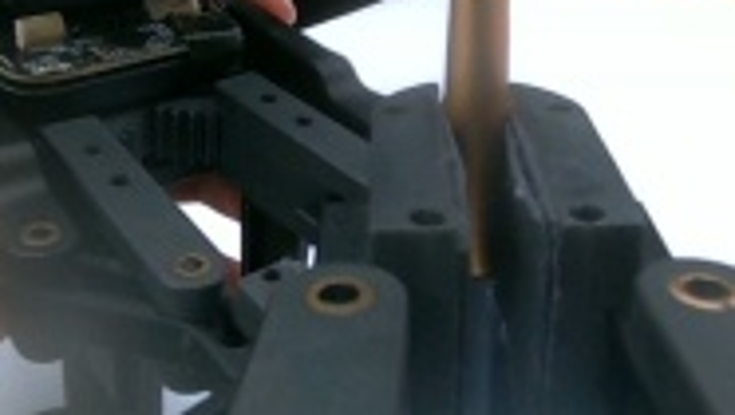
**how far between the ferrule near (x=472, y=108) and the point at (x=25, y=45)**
4.0 inches

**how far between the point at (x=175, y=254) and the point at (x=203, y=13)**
3.0 inches

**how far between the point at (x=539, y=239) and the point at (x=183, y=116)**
4.3 inches

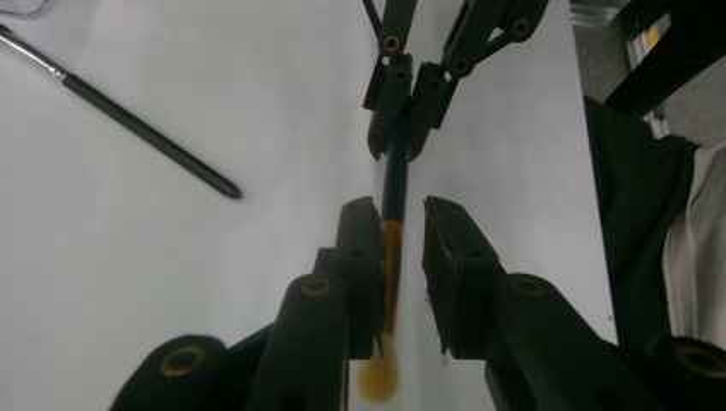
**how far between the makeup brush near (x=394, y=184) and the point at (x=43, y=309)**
6.2 inches

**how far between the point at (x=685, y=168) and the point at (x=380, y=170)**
12.4 inches

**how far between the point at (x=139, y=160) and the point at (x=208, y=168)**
1.3 inches

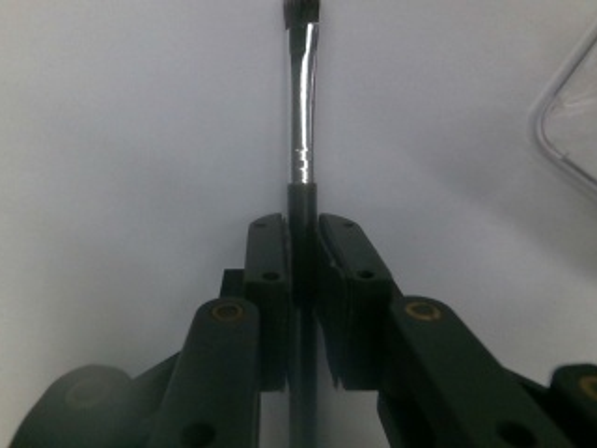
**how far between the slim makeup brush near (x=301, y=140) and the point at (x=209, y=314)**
2.3 inches

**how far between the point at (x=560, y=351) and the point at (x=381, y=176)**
2.7 inches

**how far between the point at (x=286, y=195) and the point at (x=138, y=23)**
2.3 inches

